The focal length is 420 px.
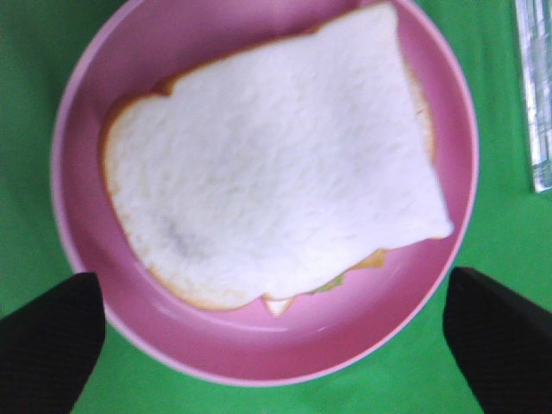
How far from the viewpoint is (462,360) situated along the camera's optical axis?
11.3 centimetres

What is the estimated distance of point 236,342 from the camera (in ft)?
0.729

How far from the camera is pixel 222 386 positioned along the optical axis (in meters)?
0.249

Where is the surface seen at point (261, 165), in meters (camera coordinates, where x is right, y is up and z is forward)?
(-0.006, 0.010, 0.194)

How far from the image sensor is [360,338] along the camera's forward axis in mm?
242

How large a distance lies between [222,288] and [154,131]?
8.0 centimetres

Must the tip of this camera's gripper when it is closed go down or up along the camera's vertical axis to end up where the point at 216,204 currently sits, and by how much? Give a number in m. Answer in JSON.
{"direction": "up", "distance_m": 0.024}

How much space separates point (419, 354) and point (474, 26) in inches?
8.48

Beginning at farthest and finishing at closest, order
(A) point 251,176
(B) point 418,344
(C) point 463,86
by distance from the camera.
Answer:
1. (B) point 418,344
2. (C) point 463,86
3. (A) point 251,176

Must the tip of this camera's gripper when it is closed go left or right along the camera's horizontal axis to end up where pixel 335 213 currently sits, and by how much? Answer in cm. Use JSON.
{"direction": "right", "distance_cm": 3.0}

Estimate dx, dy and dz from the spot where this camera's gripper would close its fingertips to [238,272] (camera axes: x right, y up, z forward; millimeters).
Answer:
(-17, -8, 82)

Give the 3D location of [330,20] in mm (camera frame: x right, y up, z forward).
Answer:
(26, 77, 197)

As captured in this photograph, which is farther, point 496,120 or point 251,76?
point 496,120

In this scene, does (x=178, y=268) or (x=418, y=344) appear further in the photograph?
(x=418, y=344)

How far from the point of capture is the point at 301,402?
0.270m

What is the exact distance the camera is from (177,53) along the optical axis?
19.0 centimetres

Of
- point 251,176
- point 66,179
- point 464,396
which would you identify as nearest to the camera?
point 66,179

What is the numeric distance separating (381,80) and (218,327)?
0.149 m

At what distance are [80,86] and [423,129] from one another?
0.541 feet

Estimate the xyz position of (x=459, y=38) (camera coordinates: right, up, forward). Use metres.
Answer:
(0.108, 0.087, 0.251)

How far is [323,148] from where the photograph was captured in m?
0.202

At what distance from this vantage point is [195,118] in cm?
18.3

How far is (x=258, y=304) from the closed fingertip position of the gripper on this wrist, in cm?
11.2

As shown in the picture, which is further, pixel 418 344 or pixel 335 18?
pixel 418 344

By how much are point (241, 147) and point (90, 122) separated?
6.3cm

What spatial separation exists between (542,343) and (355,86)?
14.4cm

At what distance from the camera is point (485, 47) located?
25.8 centimetres
